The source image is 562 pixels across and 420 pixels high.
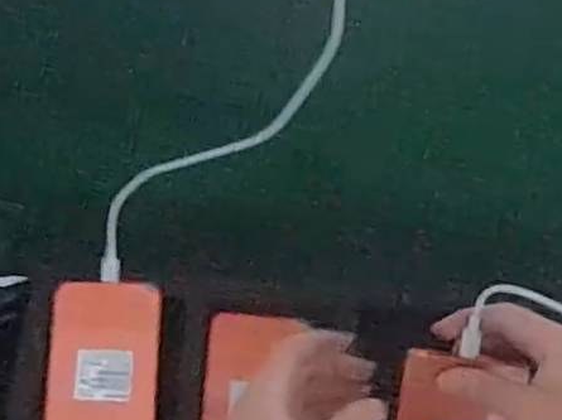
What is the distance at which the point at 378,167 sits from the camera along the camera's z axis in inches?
22.98

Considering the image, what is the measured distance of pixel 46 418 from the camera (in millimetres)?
524

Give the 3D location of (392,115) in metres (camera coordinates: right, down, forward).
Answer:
(0.087, -0.076, 0.574)

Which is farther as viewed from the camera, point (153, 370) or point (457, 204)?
point (457, 204)

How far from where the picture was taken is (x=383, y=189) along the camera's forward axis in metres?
0.586

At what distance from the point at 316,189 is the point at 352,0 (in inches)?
5.94

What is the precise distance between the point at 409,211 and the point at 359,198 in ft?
0.136

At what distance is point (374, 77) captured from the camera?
568 millimetres

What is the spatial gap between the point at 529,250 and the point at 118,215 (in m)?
0.326

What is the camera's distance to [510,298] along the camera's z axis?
0.432m

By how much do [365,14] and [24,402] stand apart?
38.5 cm

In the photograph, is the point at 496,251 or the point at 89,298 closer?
the point at 89,298

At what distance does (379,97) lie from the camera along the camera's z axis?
0.571m

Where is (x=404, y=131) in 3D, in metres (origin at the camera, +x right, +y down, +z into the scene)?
(0.097, -0.063, 0.577)

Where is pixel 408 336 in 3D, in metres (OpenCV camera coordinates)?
(0.100, 0.098, 0.591)

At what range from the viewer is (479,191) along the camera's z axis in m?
0.592

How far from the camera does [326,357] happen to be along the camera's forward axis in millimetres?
481

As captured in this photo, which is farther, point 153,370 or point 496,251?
point 496,251

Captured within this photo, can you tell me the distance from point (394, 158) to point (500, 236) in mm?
106

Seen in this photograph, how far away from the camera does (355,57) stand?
565 mm

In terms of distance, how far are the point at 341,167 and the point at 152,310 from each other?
7.28 inches
